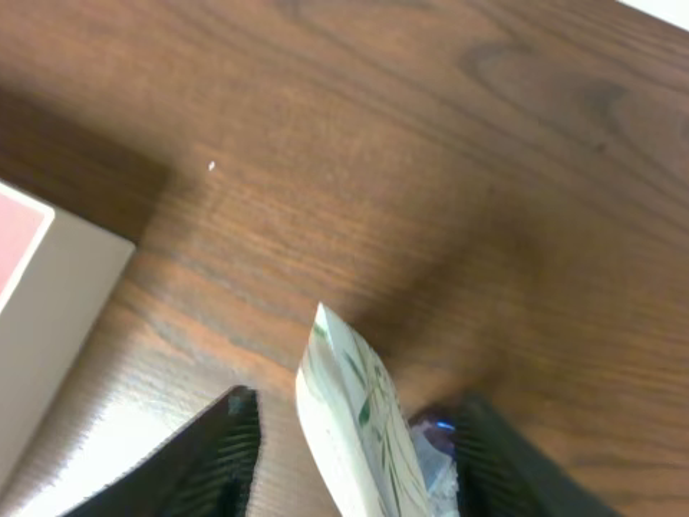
Question: Would you say point [257, 227] lies more than 5 in from where the camera is? (yes/no)
Answer: yes

Question: distance camera point [593, 399]
Answer: 11.5 in

Question: In this image, which is closer: point [68, 421] or point [681, 66]?
Answer: point [68, 421]

Question: Find the depth of point [230, 243].
Answer: 11.6 in

Question: From this vantage point, how far off is point [99, 463]?
Answer: 10.7 in

Question: Estimate the real-world distance between point [147, 241] and point [681, 66].
Answer: 15.3 in

